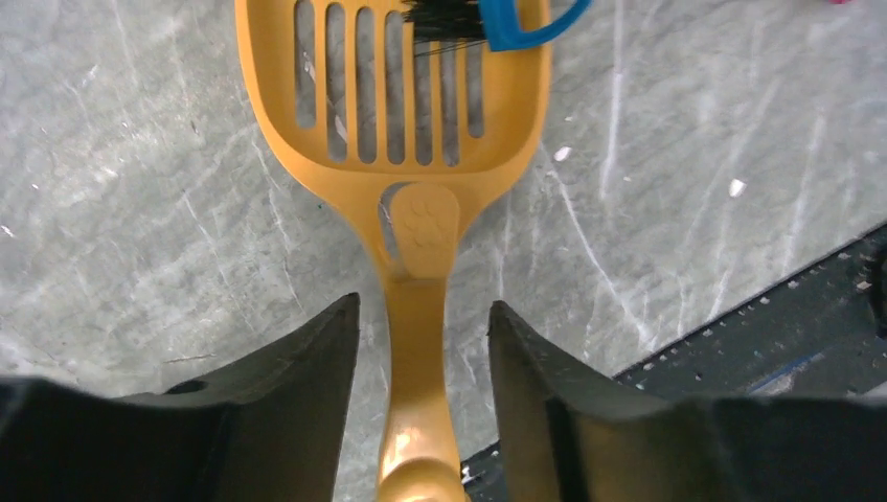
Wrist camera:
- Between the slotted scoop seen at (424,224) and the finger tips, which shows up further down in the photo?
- the finger tips
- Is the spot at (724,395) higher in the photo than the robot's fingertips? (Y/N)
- N
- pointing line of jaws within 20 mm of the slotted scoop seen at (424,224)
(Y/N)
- N
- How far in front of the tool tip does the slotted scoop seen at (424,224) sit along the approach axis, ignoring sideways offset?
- 0.6 cm
